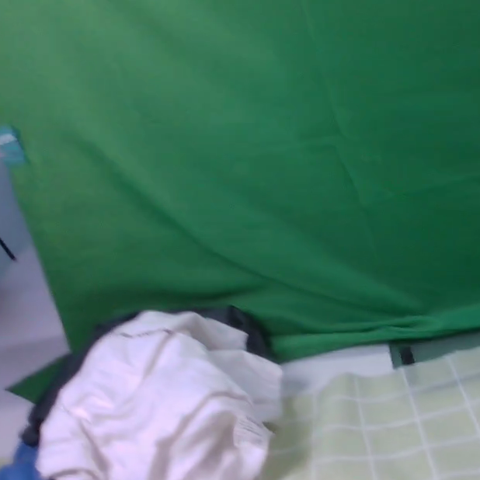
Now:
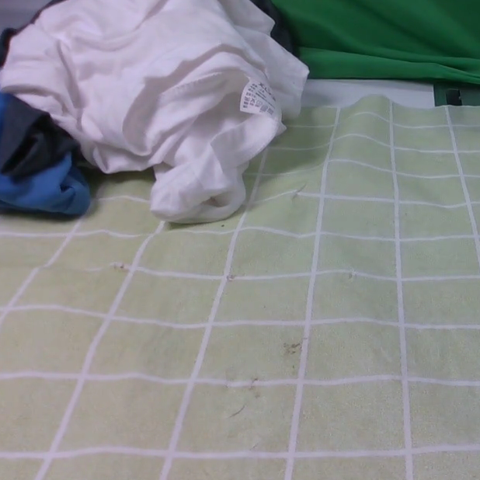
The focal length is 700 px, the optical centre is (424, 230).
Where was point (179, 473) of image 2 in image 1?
out of view
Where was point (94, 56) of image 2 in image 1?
[110, 426]
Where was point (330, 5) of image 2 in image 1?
[290, 301]
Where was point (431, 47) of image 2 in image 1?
[380, 314]
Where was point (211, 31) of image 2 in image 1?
[199, 378]
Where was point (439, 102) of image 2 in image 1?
[395, 363]
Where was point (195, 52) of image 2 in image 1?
[190, 405]
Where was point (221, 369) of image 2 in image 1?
out of view
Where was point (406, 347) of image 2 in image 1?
out of view
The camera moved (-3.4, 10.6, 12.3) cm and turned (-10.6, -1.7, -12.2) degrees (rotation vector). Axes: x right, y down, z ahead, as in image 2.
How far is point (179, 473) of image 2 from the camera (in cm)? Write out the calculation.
Match in image 1: out of view, so can't triangulate
Estimated depth ≈ 27.2 cm
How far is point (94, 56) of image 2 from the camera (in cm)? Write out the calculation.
Match in image 1: (110, 426)
Lens distortion: small
Without the rotation = (110, 426) rotated by (10.6, 1.7, 12.2) degrees = (122, 226)
Disparity in y = 226 − 56 = 170 px
Pixels from centre = 226 − 230 = -4 px
Depth = (focal length × move down − pixels from centre × move ahead) ÷ disparity = (700 × 10.6 − (-4) × 12.3) ÷ 170 = (7420 − (-49.2)) ÷ 170 = 7469.2 ÷ 170 = 43.9 cm
